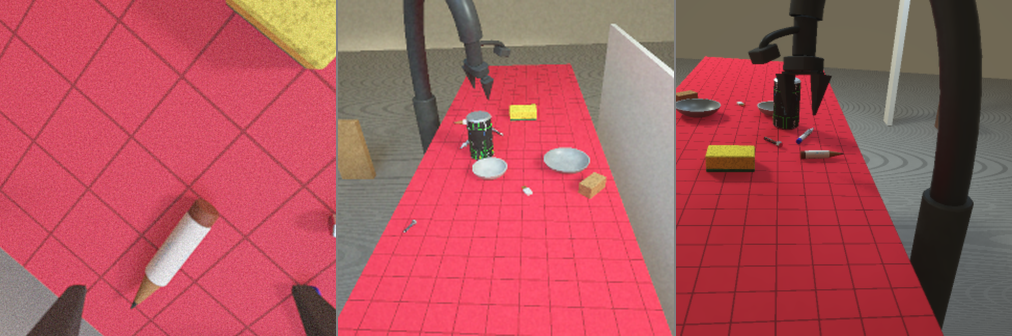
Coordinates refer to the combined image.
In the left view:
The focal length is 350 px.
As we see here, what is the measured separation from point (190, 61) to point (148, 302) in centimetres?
17.0

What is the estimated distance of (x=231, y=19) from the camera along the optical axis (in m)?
0.190

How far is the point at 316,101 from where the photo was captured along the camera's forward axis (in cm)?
19.4

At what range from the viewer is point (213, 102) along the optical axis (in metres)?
0.204

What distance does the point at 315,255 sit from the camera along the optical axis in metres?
0.220

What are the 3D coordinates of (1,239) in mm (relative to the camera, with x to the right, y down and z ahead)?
(-127, 55, 260)

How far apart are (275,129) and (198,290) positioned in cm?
12.1

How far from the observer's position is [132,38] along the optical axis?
0.661 ft

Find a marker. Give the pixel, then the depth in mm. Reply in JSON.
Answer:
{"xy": [176, 248], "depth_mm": 216}

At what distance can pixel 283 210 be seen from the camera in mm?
215

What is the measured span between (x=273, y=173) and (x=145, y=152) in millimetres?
79

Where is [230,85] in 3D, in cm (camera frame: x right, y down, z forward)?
(3.6, -4.7, 20.0)

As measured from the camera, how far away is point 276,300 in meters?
0.234

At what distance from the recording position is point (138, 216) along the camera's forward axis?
23.4 cm
